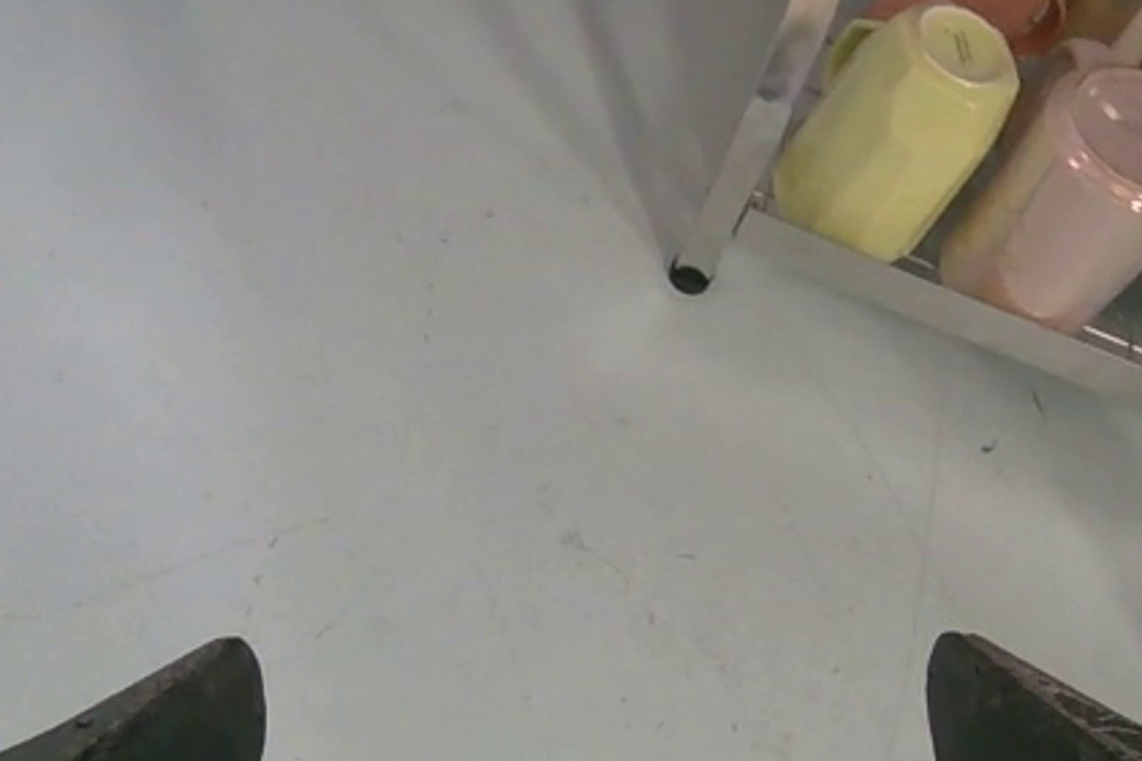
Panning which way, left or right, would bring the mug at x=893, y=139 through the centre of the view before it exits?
Right
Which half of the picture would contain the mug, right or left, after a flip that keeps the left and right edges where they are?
Right
